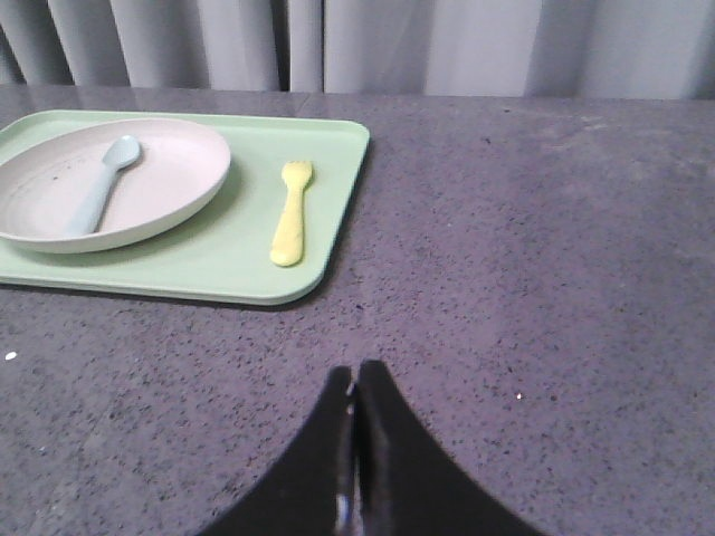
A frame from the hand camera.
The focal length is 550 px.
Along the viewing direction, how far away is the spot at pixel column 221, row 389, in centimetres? about 30.6 centimetres
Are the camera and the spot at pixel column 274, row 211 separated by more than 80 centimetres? nope
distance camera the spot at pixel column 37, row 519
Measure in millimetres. about 250 millimetres
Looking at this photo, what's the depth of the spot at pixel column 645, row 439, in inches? about 10.6 inches
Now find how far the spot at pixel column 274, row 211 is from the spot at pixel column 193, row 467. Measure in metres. about 0.223 metres
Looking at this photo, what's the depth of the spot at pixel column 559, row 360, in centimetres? about 31.3 centimetres
